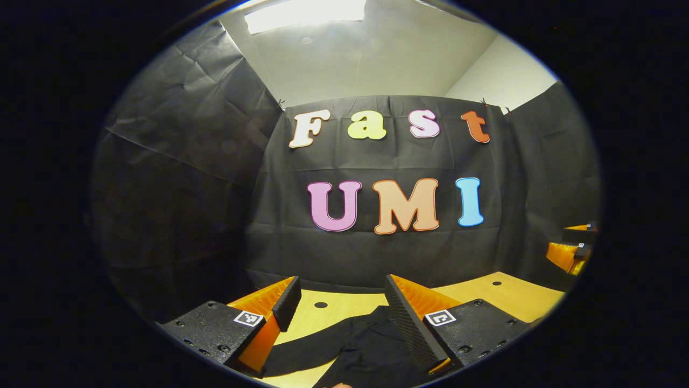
Of the spot at <267, 299> and the spot at <359, 100>, nearest the camera position is the spot at <267, 299>.
The distance from the camera to the spot at <237, 123> comes out to 64cm.
In this image, the depth of the spot at <447, 138> is roughly 80cm.
